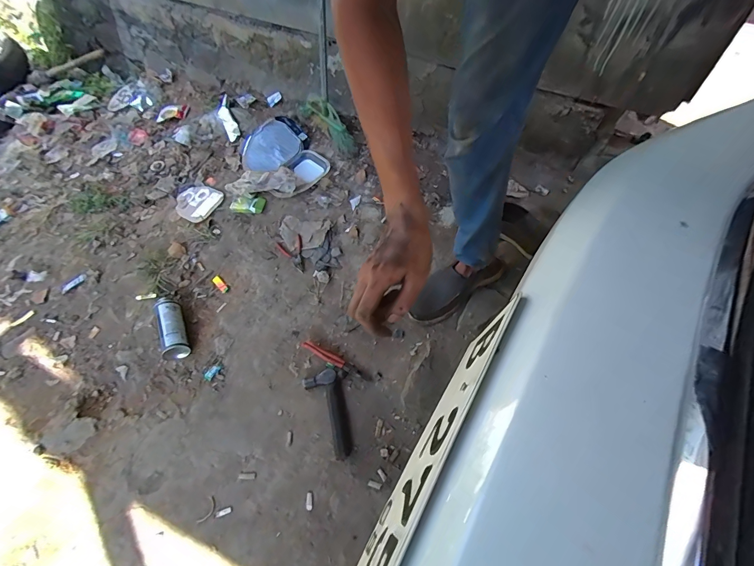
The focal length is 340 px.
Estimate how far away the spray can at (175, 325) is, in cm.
95.1
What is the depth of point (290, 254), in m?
1.091
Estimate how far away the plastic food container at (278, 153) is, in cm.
127.8
